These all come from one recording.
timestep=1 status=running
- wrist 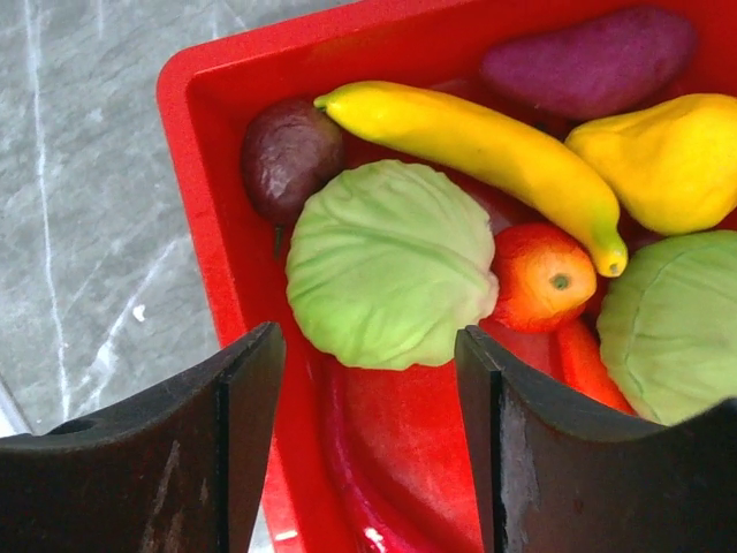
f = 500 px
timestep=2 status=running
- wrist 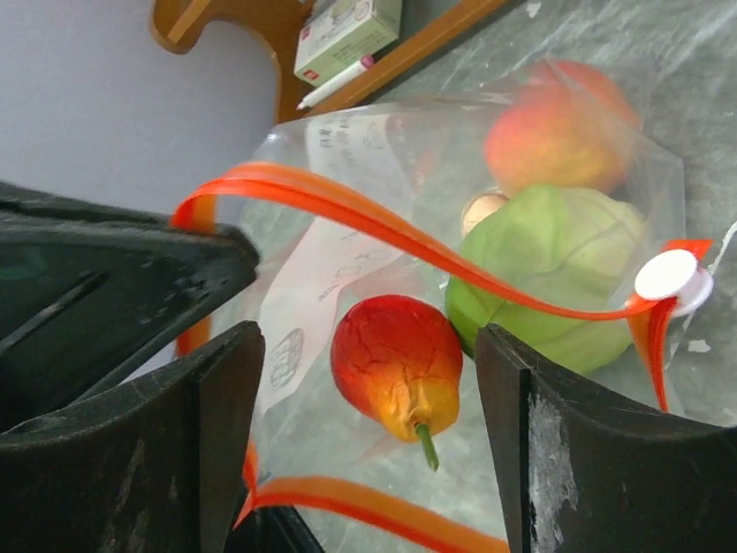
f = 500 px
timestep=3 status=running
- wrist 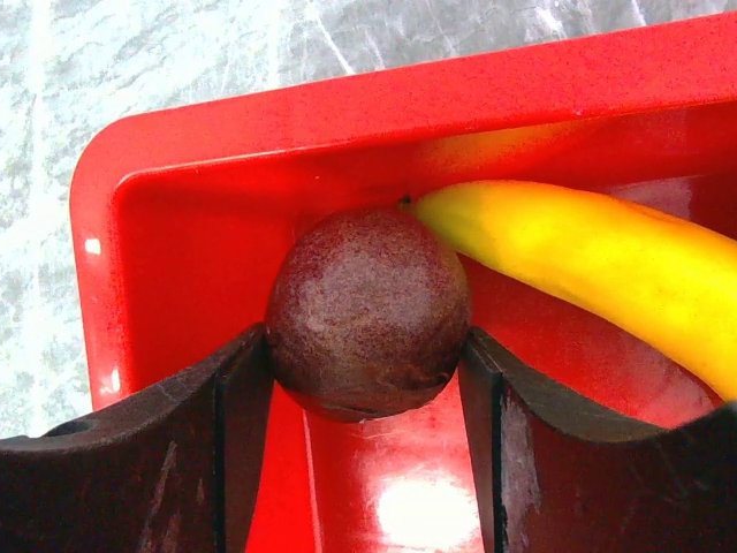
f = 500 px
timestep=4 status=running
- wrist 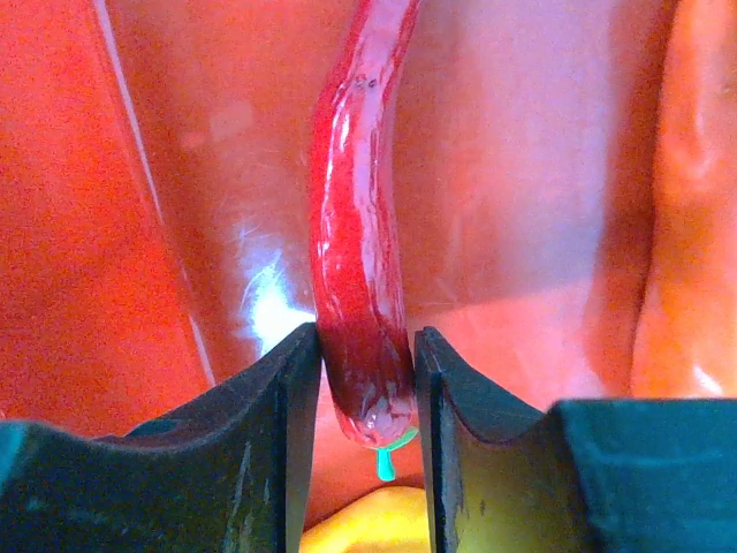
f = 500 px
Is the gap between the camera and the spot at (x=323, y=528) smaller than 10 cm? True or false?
False
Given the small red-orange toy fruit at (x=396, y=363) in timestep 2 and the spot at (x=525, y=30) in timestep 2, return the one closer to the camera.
The small red-orange toy fruit at (x=396, y=363) in timestep 2
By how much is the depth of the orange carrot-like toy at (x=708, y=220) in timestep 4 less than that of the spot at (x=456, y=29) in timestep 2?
25.0 cm
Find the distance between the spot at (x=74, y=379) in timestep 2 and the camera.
13.4 cm
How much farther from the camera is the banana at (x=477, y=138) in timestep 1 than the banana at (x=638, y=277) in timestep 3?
13.6 cm
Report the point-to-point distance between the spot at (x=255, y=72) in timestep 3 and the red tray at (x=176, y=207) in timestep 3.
8.3 cm
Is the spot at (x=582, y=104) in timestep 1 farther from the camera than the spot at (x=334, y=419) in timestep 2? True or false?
False
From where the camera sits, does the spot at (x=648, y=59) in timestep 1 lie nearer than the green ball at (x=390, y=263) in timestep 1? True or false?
False
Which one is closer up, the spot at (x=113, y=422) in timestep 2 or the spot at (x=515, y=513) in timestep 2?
The spot at (x=113, y=422) in timestep 2
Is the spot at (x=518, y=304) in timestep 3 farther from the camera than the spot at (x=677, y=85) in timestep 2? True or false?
False
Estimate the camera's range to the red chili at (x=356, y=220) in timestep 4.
11.9 cm
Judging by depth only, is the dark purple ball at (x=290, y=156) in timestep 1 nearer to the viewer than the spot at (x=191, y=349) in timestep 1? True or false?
True
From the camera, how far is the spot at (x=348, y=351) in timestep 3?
11.2 cm
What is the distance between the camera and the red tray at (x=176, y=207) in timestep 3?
12.7 cm
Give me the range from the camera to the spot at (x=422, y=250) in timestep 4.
15.6 cm
